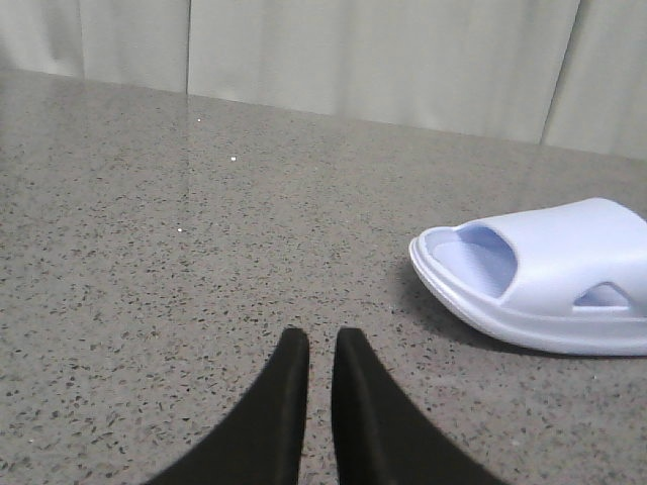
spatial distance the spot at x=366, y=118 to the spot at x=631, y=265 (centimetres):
41.0
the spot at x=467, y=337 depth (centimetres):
25.9
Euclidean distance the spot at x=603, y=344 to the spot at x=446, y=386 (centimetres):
9.3
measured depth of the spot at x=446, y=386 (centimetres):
22.5
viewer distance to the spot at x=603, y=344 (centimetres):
25.6
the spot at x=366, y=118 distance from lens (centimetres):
62.0
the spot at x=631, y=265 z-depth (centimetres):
25.3
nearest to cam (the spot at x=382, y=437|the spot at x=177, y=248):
spot at x=382, y=437
